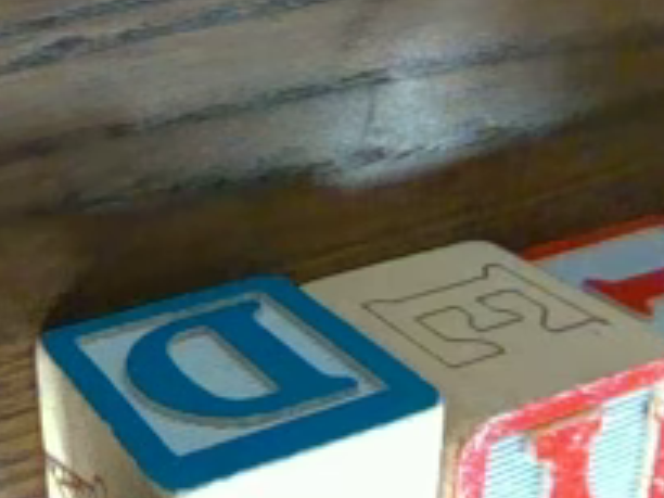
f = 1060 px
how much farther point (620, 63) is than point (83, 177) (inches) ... 1.5
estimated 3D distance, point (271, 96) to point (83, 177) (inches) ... 0.9
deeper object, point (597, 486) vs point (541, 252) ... point (541, 252)
